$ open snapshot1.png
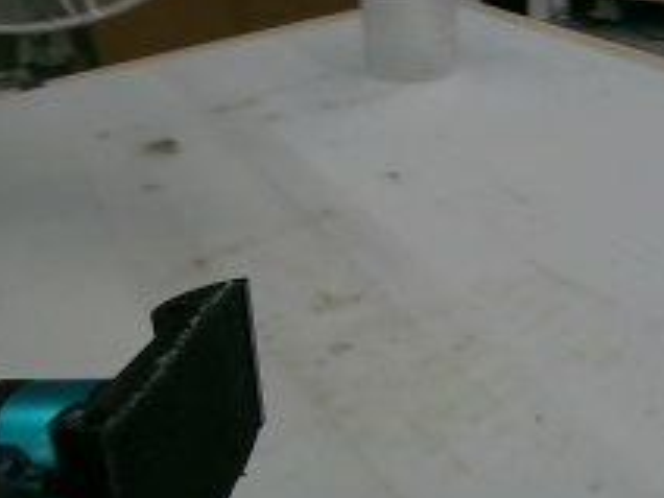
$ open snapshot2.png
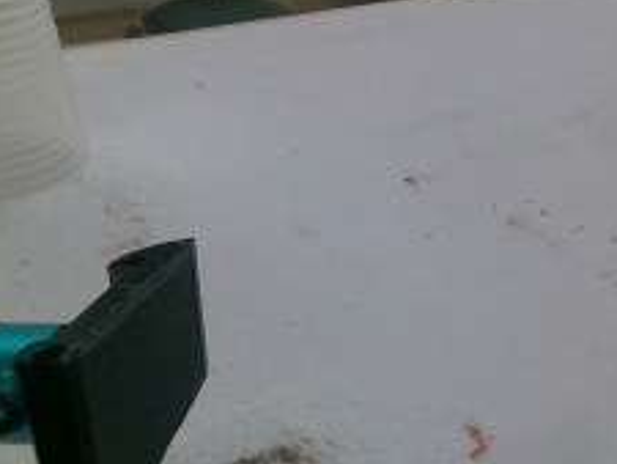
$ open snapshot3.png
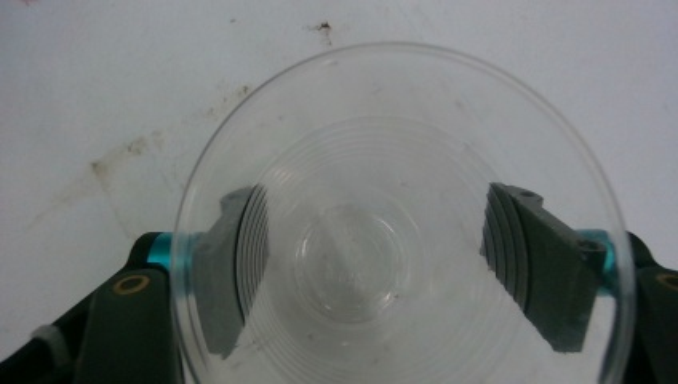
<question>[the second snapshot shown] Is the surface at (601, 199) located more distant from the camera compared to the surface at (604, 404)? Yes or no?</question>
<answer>Yes.</answer>
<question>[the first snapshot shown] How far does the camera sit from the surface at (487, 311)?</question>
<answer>Approx. 27.5 centimetres.</answer>
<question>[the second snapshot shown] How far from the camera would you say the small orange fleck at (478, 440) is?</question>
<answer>Approx. 14.9 centimetres.</answer>
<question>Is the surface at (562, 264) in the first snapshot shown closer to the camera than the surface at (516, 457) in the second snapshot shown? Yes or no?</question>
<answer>No.</answer>
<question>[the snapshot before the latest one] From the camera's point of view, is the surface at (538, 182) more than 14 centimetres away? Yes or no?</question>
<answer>Yes.</answer>
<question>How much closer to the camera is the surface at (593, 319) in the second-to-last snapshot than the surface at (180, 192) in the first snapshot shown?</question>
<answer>21.4 centimetres.</answer>
